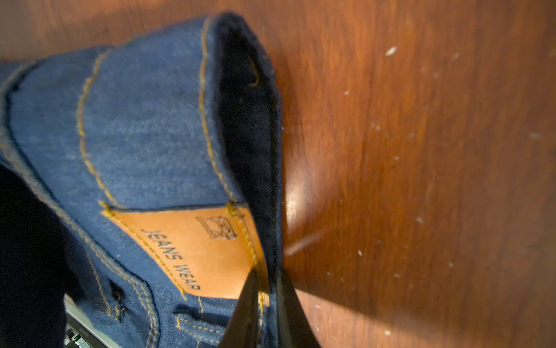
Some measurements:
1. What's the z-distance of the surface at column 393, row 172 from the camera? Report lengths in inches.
approx. 2.4 in
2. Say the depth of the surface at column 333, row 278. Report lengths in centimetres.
approx. 8.4 cm
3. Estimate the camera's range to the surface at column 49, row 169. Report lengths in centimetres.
approx. 7.8 cm
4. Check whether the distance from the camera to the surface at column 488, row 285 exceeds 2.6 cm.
yep
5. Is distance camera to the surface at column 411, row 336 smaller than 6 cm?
nope
